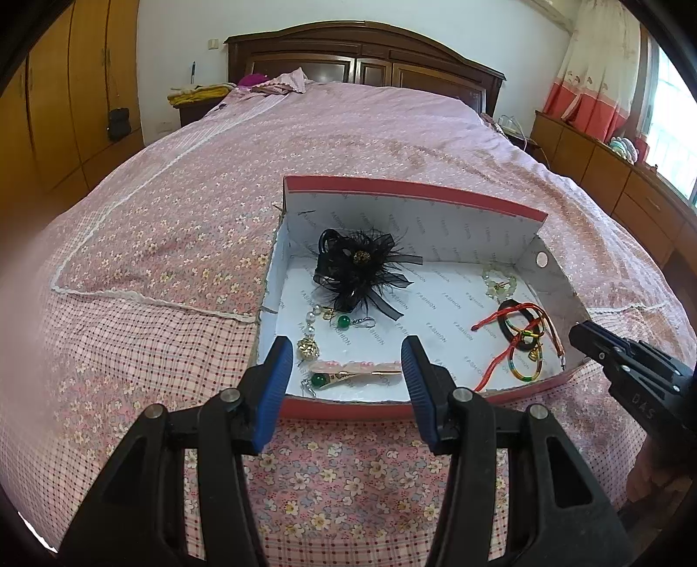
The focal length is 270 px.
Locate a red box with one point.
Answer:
(344, 409)

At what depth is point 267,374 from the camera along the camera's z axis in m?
0.088

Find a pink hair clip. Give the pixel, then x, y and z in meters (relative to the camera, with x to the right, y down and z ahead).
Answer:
(357,371), at (0.009, 0.061, 0.169)

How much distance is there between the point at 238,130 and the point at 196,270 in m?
0.597

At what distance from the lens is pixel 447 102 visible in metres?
1.310

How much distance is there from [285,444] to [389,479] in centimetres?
6.9

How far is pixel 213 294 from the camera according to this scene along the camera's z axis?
21.6 centimetres

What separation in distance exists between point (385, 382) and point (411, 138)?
2.236ft

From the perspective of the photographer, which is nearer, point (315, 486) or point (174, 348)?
point (315, 486)

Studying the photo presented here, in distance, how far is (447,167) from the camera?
0.511 meters

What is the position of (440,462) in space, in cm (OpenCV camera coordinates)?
(6.3, 12.0, 13.6)

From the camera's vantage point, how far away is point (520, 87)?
1441mm

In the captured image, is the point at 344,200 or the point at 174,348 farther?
the point at 344,200

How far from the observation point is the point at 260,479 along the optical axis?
0.398 feet

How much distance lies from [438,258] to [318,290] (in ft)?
0.442

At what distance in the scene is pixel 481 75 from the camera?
4.602 feet

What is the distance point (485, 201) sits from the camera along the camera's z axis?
221 mm

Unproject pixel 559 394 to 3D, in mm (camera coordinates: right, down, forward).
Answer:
(196, 105, 166)

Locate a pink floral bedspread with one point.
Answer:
[349,144]

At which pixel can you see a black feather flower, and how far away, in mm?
[355,273], 205 mm

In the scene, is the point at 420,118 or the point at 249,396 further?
the point at 420,118
